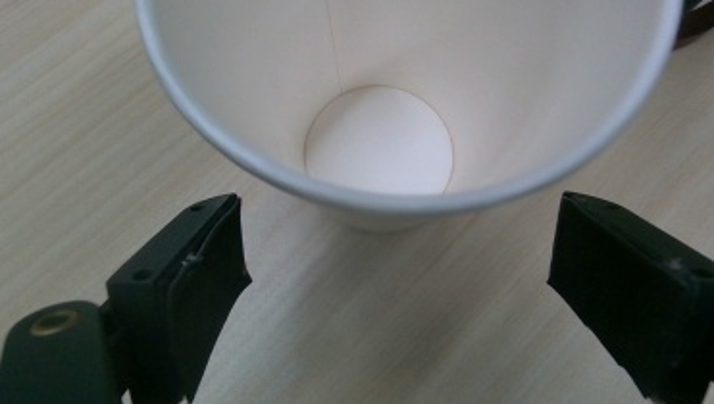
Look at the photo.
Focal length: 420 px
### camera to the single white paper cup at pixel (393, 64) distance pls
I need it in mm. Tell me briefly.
Measured from the camera, the single white paper cup at pixel (393, 64) is 162 mm away.

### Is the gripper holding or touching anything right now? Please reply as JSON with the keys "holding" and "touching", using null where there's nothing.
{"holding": null, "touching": null}

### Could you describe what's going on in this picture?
A white paper cup stands open on a pale wood-grain surface, seen from above so that its inside is visible. Two black gripper fingers are spread apart at the lower left and right, and part of a dark object shows at the top right corner.

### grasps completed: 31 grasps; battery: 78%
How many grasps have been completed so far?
31 grasps have been completed so far.

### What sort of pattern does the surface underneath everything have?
Pale, streaky wood grain

